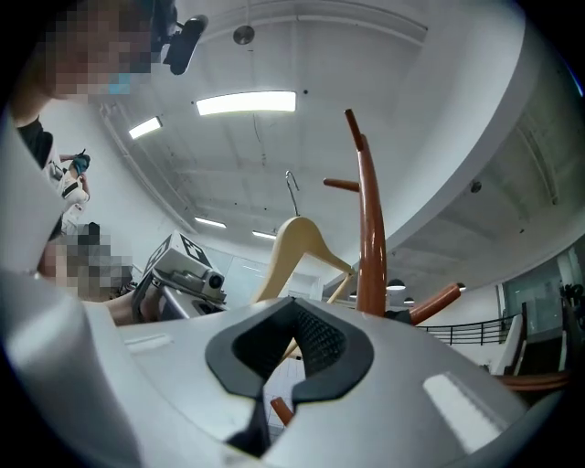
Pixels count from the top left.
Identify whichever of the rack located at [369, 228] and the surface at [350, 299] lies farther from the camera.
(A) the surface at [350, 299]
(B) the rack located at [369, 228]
(A) the surface at [350, 299]
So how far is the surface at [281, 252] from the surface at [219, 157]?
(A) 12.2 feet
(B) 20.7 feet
(A) 12.2 feet
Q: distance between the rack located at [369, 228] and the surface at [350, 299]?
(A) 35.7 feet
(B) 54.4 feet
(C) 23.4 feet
(C) 23.4 feet
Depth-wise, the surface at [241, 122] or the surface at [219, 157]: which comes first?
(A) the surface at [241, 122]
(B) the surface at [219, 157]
(A) the surface at [241, 122]
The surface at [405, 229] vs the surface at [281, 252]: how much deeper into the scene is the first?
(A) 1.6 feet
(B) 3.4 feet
(B) 3.4 feet
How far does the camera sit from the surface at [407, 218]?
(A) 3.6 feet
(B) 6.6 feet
(A) 3.6 feet
